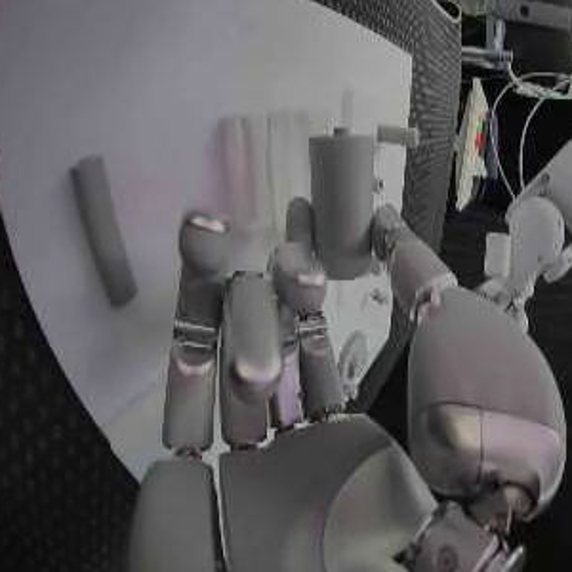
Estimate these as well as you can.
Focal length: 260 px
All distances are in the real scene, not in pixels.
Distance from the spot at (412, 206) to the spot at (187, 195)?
37.0 cm
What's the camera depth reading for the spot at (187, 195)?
13.0 cm
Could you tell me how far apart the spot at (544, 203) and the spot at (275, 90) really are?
32.2 cm
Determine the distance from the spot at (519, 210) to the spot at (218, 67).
34.8 cm
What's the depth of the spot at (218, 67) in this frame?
11.7 cm
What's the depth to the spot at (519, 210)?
22.4 cm
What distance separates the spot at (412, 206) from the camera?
38.0 cm
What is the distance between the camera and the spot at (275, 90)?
14.4 cm
